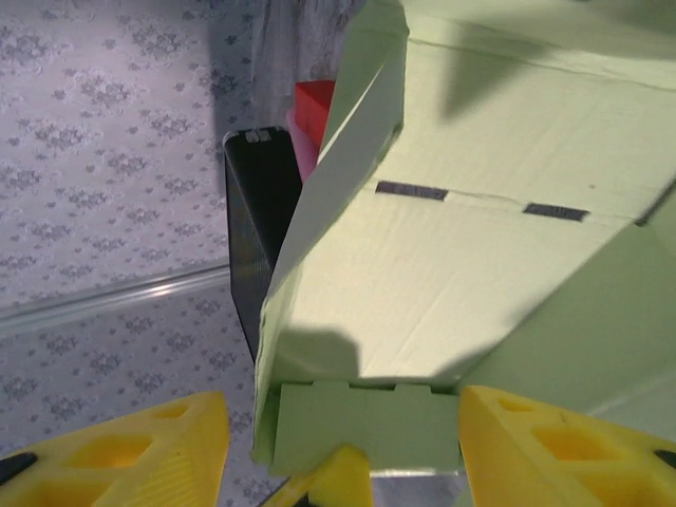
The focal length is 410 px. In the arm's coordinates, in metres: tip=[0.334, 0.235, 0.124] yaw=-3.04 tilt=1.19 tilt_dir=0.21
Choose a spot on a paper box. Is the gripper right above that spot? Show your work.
Paper box: at (499, 137)
Where the gripper would land: (645, 300)
Gap right in the image: about -0.030 m
Gap up in the image: about 0.047 m
Image right, in the arm's axes = (cos(yaw), sin(yaw)) = (cos(-3.04), sin(-3.04)) = (-0.995, -0.101)
Image up, in the arm's axes = (-sin(yaw), cos(yaw)) = (0.101, -0.995)
Move = gap right * image right + gap up * image up = -0.030 * (-0.995, -0.101) + 0.047 * (0.101, -0.995) = (0.035, -0.044) m
Goal = tip + move = (0.334, 0.235) + (0.035, -0.044) = (0.369, 0.191) m
Length of the move = sqrt(0.035^2 + (-0.044)^2) = 0.056 m
Lined up (within 0.02 m)? 0.056 >= 0.02, so no
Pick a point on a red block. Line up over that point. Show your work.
Red block: at (313, 95)
Where the gripper would land: (645, 300)
Gap right in the image: about -0.208 m
Gap up in the image: about 0.030 m
Image right, in the arm's axes = (cos(yaw), sin(yaw)) = (cos(-3.04), sin(-3.04)) = (-0.995, -0.101)
Image up, in the arm's axes = (-sin(yaw), cos(yaw)) = (0.101, -0.995)
Move = gap right * image right + gap up * image up = -0.208 * (-0.995, -0.101) + 0.030 * (0.101, -0.995) = (0.210, -0.009) m
Goal = tip + move = (0.334, 0.235) + (0.210, -0.009) = (0.544, 0.226) m
Length of the move = sqrt(0.210^2 + (-0.009)^2) = 0.210 m
Lined up already (within 0.02 m)? 0.210 >= 0.02, so no
